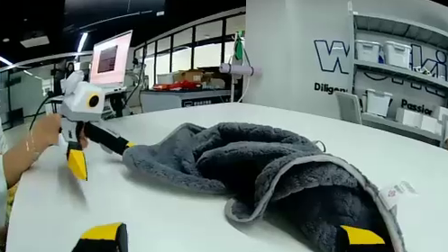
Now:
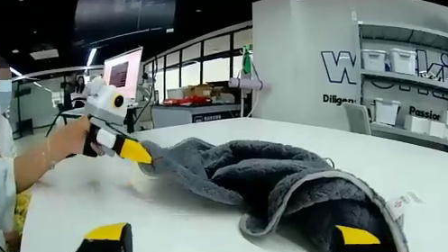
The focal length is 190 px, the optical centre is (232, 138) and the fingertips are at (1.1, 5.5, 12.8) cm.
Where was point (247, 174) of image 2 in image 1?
[233, 156]
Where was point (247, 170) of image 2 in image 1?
[233, 152]
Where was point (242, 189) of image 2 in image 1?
[227, 174]
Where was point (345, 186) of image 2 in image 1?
[337, 172]
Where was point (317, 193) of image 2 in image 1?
[307, 178]
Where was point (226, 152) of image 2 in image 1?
[214, 134]
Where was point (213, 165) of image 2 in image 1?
[200, 147]
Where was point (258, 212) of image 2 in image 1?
[244, 197]
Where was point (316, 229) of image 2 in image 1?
[306, 216]
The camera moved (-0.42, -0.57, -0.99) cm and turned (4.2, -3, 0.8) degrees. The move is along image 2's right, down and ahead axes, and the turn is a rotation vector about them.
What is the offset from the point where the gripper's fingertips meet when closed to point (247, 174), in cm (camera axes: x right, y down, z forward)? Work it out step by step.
Match in image 1: (233, 156)
Lens distortion: small
Corrected for the turn = (233, 156) rotated by (-4.2, 3, -0.8) degrees = (243, 170)
Disparity in x = 243 − 247 = -4 px, too small to triangulate
Depth by eye ≈ 23.9 cm
Right of the camera ≈ 1.9 cm
Down from the camera ≈ 4.7 cm
Offset = (right, down, depth) − fingertips = (1.9, 4.7, 23.9) − (1.1, 5.5, 12.8) = (0.8, -0.8, 11.1) cm
Between the fingers? no
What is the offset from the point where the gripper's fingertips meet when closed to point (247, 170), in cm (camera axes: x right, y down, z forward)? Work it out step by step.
Match in image 1: (233, 152)
Lens distortion: small
Corrected for the turn = (233, 152) rotated by (-4.2, 3, -0.8) degrees = (243, 166)
Disparity in x = 243 − 247 = -4 px, too small to triangulate
Depth by eye ≈ 24.1 cm
Right of the camera = (x − centre x) × depth / focal length = (247 − 232) × 24.1 / 190 = 1.9 cm
Down from the camera = (y − centre y) × depth / focal length = (170 − 138) × 24.1 / 190 = 4.1 cm
Offset = (right, down, depth) − fingertips = (1.9, 4.1, 24.1) − (1.1, 5.5, 12.8) = (0.8, -1.4, 11.3) cm
Between the fingers? no
